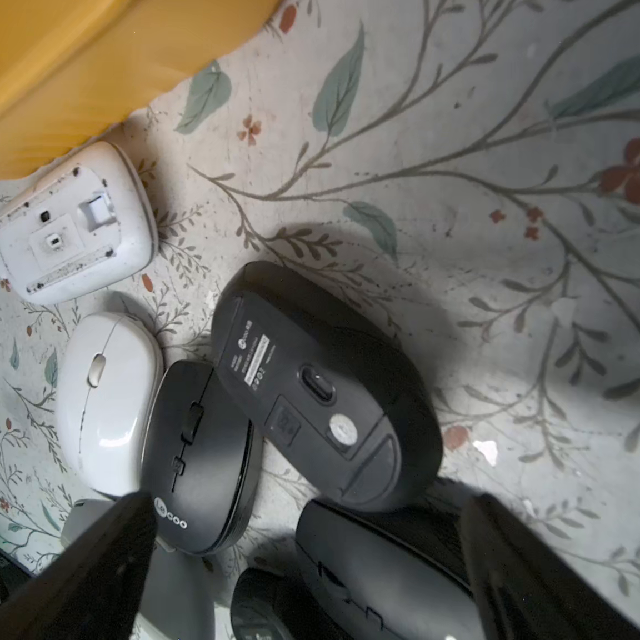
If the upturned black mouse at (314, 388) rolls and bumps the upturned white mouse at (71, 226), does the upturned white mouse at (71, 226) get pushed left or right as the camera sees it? left
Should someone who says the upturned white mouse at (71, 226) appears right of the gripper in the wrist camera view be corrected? yes
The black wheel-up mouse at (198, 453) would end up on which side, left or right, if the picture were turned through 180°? right
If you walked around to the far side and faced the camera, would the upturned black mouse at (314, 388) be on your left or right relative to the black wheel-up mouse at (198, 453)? left
